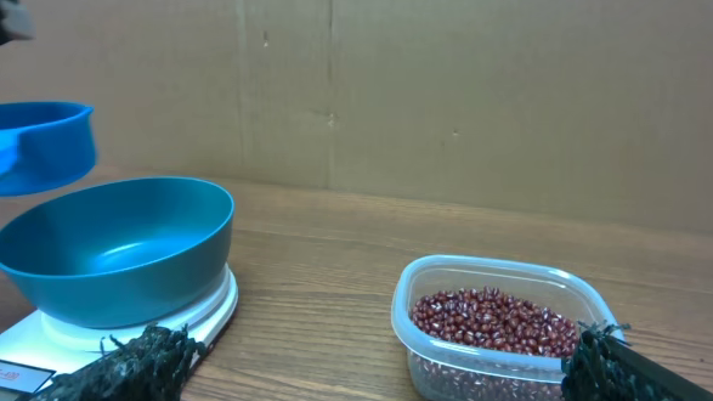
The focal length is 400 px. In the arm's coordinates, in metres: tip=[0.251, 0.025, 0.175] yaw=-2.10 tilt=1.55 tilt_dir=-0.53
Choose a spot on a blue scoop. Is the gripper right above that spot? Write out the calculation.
Blue scoop: at (47, 156)
Where the gripper would land: below the image
Offset right in the image: about -0.227 m
Offset up in the image: about 0.180 m
Image right, in the arm's axes = (cos(yaw), sin(yaw)) = (cos(-2.10), sin(-2.10)) = (-0.505, -0.863)
Image up, in the arm's axes = (-sin(yaw), cos(yaw)) = (0.863, -0.505)
Move = offset right * image right + offset up * image up = -0.227 * (-0.505, -0.863) + 0.180 * (0.863, -0.505) = (0.270, 0.105) m
Target = tip + move = (0.251, 0.025) + (0.270, 0.105) = (0.521, 0.130) m
Length of the move = sqrt(0.270^2 + 0.105^2) = 0.290 m
Lined up (within 0.02 m)? 0.290 >= 0.02, so no
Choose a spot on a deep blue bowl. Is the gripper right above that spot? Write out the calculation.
Deep blue bowl: at (112, 253)
Where the gripper would land: below the image
Offset right in the image: about -0.253 m
Offset up in the image: about 0.246 m
Image right, in the arm's axes = (cos(yaw), sin(yaw)) = (cos(-2.10), sin(-2.10)) = (-0.505, -0.863)
Image up, in the arm's axes = (-sin(yaw), cos(yaw)) = (0.863, -0.505)
Move = offset right * image right + offset up * image up = -0.253 * (-0.505, -0.863) + 0.246 * (0.863, -0.505) = (0.340, 0.094) m
Target = tip + move = (0.251, 0.025) + (0.340, 0.094) = (0.591, 0.119) m
Length of the move = sqrt(0.340^2 + 0.094^2) = 0.353 m
Lined up (within 0.02 m)? 0.353 >= 0.02, so no
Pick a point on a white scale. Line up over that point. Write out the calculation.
White scale: at (47, 348)
Where the gripper would land: below the image
Offset right in the image: about -0.244 m
Offset up in the image: about 0.147 m
Image right, in the arm's axes = (cos(yaw), sin(yaw)) = (cos(-2.10), sin(-2.10)) = (-0.505, -0.863)
Image up, in the arm's axes = (-sin(yaw), cos(yaw)) = (0.863, -0.505)
Move = offset right * image right + offset up * image up = -0.244 * (-0.505, -0.863) + 0.147 * (0.863, -0.505) = (0.250, 0.136) m
Target = tip + move = (0.251, 0.025) + (0.250, 0.136) = (0.501, 0.161) m
Length of the move = sqrt(0.250^2 + 0.136^2) = 0.285 m
Lined up before moving (within 0.02 m)? 0.285 >= 0.02, so no
